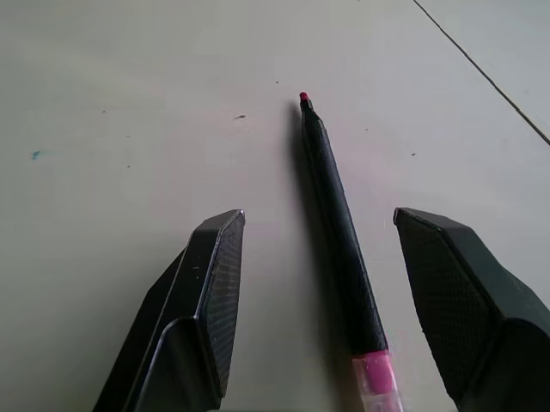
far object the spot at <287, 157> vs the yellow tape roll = No yellow tape roll in view.
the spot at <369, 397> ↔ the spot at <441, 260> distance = 4.9 cm.
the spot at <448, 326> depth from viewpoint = 7.1 cm.
